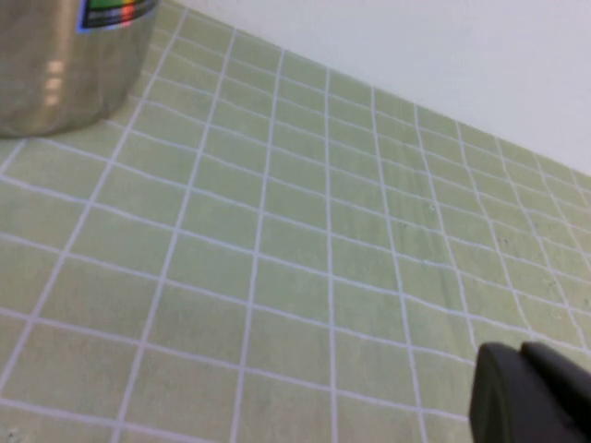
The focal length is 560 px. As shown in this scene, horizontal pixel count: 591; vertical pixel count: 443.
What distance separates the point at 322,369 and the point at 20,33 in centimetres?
22.3

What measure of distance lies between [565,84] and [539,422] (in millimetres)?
553

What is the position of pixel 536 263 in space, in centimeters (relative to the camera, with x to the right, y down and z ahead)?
(19.4, 2.4, 45.2)

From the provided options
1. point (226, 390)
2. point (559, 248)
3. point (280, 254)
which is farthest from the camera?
point (559, 248)

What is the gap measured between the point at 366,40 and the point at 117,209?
1.075 feet

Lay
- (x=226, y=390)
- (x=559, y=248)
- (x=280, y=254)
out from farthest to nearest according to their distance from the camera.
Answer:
(x=559, y=248) > (x=280, y=254) > (x=226, y=390)

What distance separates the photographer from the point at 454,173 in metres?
0.51

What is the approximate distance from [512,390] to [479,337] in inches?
11.04

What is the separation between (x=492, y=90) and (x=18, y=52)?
0.44 m

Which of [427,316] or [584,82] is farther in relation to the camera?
[584,82]

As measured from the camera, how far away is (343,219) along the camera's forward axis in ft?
1.28

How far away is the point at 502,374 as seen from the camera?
10.0 cm

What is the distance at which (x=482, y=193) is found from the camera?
49.9 centimetres

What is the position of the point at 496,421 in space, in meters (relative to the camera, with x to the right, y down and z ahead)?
(0.036, 0.033, 0.100)

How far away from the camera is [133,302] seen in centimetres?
27.5

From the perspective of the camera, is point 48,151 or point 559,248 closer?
point 48,151

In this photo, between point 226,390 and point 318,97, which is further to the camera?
point 318,97

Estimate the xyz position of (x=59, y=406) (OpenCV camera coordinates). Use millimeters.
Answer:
(-94, 70, 227)

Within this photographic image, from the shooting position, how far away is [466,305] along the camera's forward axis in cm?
37.8

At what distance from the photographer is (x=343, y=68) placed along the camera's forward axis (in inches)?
21.89

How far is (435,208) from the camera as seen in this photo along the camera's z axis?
450 millimetres

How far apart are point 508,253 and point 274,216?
0.661 feet

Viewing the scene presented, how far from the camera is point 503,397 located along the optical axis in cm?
9.4
